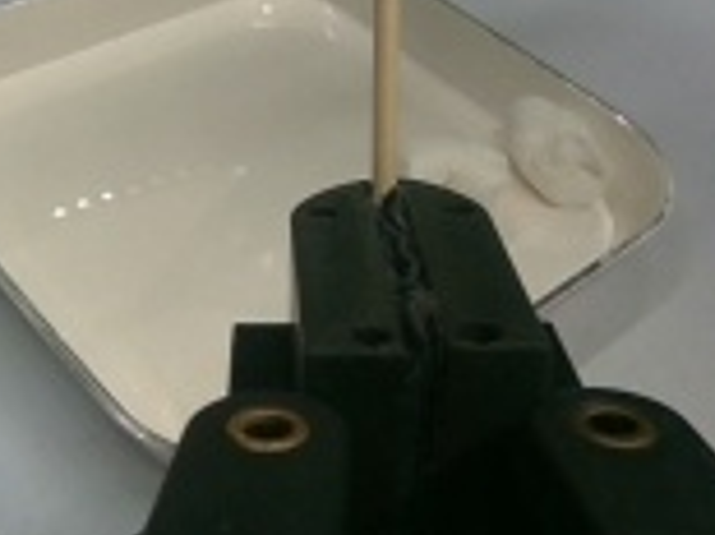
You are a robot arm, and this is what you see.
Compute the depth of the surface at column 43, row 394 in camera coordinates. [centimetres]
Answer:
Its depth is about 19 centimetres.
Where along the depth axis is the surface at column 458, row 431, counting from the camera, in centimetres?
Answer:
I'd estimate 8 centimetres.
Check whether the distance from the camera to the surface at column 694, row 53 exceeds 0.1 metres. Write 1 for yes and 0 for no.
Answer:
1
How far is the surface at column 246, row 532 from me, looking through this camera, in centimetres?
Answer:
It's 6 centimetres away.
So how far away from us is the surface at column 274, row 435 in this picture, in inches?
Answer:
3 inches from the camera.
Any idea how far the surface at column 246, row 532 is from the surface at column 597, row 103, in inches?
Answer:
It comes to 8 inches.
